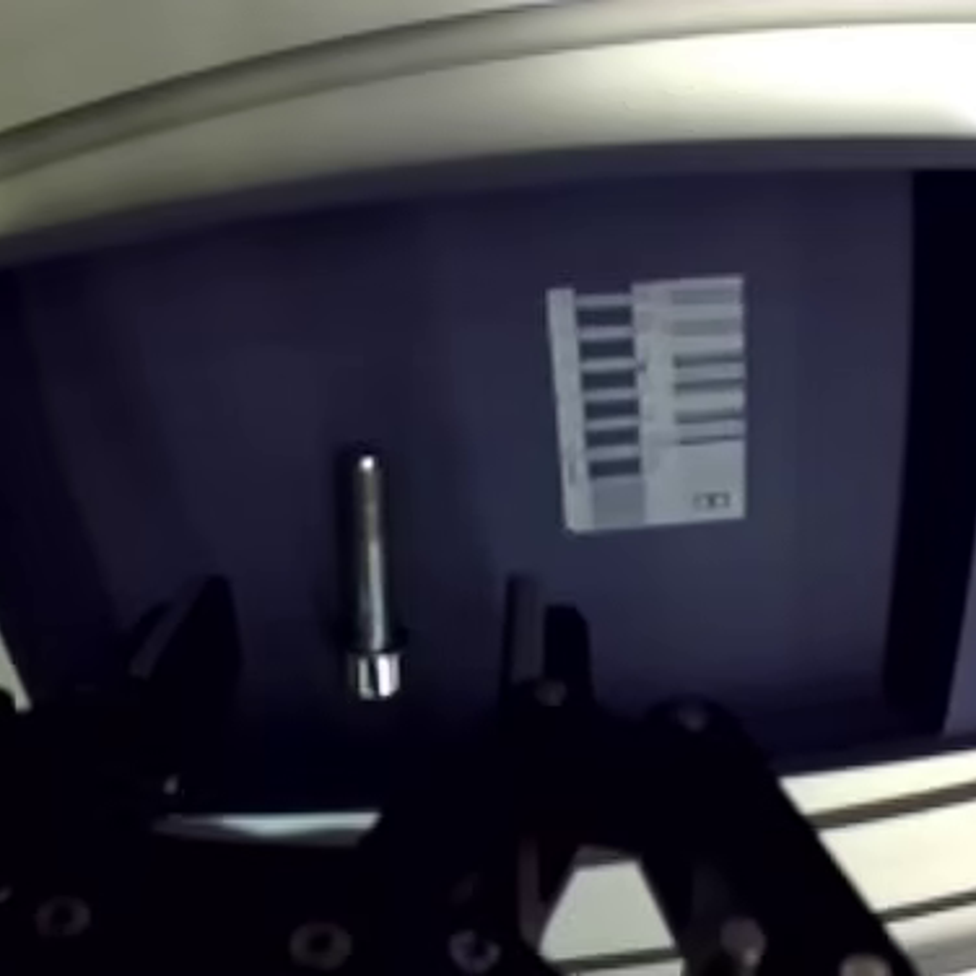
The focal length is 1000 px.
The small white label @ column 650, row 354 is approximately 36mm in width.
